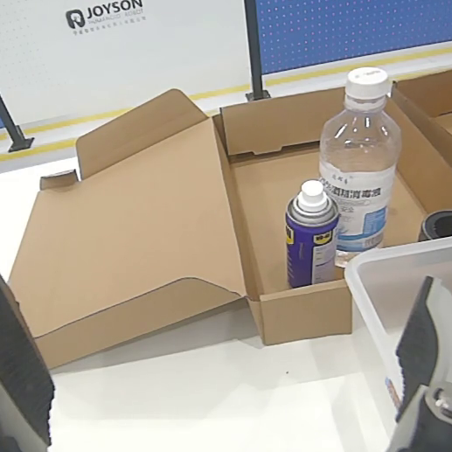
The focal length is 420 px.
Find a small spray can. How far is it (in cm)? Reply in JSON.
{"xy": [311, 213], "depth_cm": 33.2}
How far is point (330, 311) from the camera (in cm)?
32.9
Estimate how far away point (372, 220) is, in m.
0.360
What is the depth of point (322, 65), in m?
2.458
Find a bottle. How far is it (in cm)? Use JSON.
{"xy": [362, 140], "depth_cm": 31.8}
